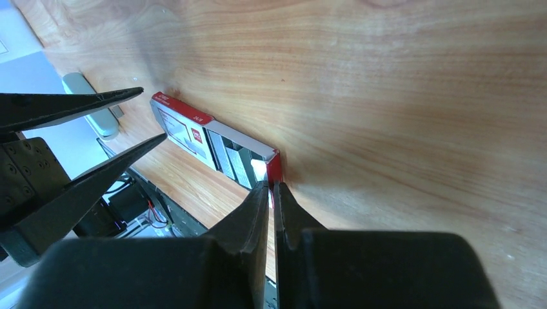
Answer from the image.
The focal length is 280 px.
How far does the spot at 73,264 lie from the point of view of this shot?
Around 3.2 centimetres.
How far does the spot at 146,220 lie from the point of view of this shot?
Around 60.3 centimetres.
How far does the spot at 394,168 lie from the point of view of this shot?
Around 9.6 centimetres.
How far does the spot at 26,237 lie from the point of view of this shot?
Around 13.0 centimetres.
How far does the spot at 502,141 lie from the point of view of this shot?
Around 6.8 centimetres.
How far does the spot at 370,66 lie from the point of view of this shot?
Around 8.2 centimetres.
